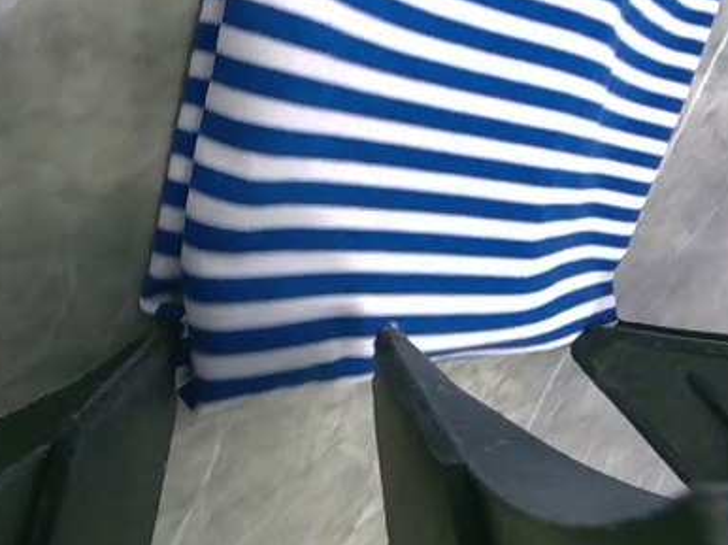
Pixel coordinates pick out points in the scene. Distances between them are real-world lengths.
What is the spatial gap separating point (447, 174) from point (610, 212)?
3.57 inches

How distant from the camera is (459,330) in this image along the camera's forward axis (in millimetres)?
211

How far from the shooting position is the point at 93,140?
12.4 centimetres

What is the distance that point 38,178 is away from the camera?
119 mm

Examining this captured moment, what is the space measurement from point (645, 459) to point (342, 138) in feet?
1.13

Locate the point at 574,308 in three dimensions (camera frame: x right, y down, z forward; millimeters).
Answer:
(69, 12, 251)

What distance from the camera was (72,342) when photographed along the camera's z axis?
13.4 centimetres

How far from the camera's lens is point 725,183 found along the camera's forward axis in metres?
0.37

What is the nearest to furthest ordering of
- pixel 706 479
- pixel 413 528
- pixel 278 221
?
pixel 413 528 → pixel 278 221 → pixel 706 479

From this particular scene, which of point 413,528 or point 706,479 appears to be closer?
point 413,528

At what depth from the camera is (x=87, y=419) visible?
0.300 feet

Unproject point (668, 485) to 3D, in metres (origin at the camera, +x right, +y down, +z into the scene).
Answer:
(0.190, 0.133, 0.482)

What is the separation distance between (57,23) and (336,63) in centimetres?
5.4

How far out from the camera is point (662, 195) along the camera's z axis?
31.7cm

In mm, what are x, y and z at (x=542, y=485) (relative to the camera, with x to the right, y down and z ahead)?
(17, 21, 75)

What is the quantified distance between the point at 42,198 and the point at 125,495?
5.1 centimetres

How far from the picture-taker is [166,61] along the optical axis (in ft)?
0.42

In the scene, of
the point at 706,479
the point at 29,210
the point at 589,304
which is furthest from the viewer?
the point at 589,304

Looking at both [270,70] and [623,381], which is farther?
[623,381]

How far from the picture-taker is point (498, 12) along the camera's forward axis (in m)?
0.17

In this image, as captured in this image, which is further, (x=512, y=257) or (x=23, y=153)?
(x=512, y=257)

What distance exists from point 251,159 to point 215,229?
1.5 centimetres

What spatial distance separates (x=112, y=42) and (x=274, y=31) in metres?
0.03
